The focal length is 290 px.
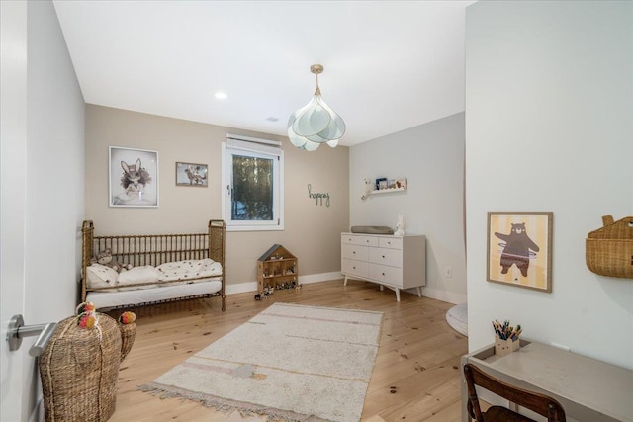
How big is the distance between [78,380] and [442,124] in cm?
431

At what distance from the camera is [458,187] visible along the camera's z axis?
12.4 ft

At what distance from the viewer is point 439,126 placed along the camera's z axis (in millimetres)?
3982

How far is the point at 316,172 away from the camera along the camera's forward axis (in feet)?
16.9

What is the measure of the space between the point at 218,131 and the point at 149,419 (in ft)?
11.6

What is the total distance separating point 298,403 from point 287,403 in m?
0.07

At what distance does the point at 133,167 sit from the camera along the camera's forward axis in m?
3.69

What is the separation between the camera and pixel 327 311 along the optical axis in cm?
349

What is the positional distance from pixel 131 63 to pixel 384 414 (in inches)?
130

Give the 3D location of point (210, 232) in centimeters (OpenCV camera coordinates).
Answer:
(-149, 30, 409)

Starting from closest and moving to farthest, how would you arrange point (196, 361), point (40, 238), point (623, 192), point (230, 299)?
point (623, 192)
point (40, 238)
point (196, 361)
point (230, 299)

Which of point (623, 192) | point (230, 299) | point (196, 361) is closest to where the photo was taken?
point (623, 192)

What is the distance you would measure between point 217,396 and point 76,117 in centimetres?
284

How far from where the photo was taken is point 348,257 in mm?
4789

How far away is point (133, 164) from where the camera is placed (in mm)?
3688

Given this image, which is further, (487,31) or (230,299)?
(230,299)

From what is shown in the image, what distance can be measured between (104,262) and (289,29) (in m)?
3.06

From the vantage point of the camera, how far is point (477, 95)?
72.2 inches

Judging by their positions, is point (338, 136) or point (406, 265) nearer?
point (338, 136)

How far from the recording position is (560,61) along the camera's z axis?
58.9 inches

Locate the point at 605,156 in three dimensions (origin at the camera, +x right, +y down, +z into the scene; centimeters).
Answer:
(134, -25, 135)

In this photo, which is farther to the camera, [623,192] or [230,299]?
[230,299]

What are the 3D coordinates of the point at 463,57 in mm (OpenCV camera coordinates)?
(1212, -1265, 2416)
